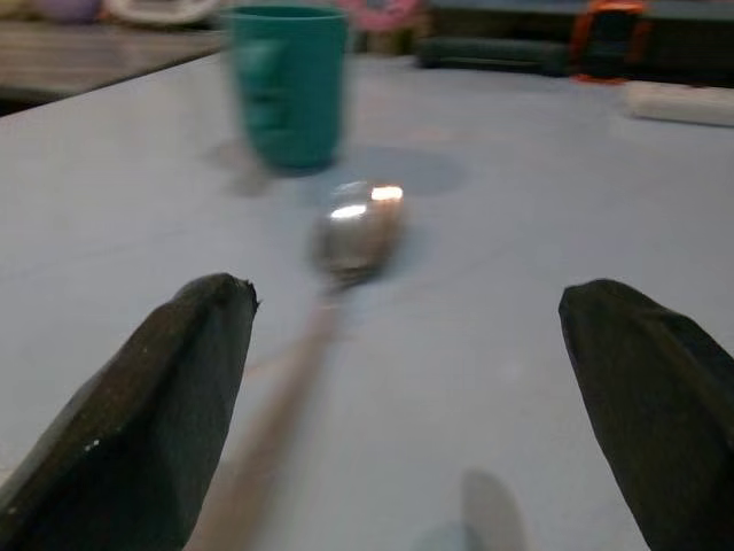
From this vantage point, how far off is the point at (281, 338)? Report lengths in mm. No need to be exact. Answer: 175 mm
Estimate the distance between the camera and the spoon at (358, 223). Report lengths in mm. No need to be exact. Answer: 200 mm
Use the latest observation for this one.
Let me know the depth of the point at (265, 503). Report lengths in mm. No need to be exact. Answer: 121 mm
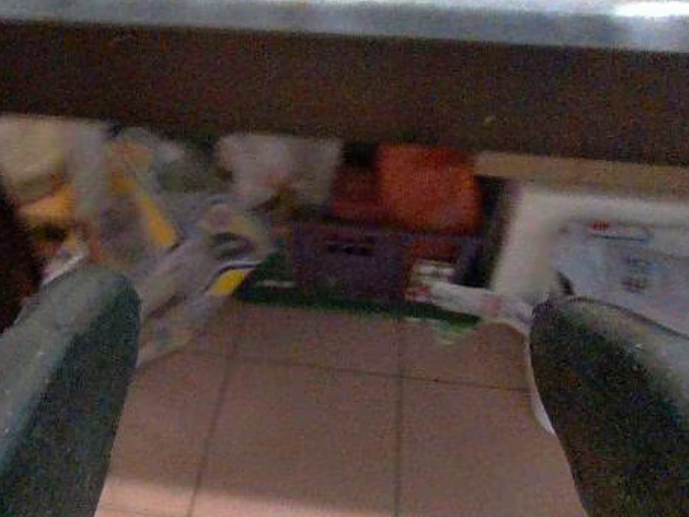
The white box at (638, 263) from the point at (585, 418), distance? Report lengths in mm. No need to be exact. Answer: 850 mm
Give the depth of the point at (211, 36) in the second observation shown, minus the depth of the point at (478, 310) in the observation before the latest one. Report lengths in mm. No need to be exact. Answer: 118 mm
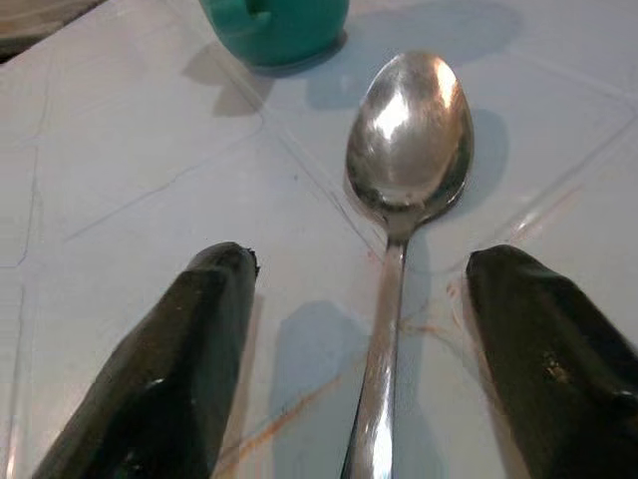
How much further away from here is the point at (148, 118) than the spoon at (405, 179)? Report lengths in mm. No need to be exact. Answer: 85 mm
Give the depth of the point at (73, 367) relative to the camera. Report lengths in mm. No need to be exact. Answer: 114 mm
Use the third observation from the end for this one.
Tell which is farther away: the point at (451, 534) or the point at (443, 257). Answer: the point at (443, 257)
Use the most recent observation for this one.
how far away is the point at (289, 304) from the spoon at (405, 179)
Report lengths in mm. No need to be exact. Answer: 51 mm
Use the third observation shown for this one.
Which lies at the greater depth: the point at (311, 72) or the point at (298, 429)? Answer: the point at (311, 72)
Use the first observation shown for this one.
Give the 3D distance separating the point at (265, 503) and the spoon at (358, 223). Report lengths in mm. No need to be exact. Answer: 115 mm
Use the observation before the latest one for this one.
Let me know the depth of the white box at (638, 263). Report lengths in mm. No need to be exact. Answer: 857 mm
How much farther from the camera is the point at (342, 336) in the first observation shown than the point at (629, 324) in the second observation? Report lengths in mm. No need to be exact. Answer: 90 mm
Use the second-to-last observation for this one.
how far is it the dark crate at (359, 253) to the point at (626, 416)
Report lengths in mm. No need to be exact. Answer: 959 mm
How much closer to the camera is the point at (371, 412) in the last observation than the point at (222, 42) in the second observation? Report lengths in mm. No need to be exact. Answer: 221 mm
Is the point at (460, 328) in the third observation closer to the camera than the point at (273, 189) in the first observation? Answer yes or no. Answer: yes
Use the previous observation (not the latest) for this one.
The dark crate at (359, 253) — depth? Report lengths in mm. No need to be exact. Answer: 1038 mm
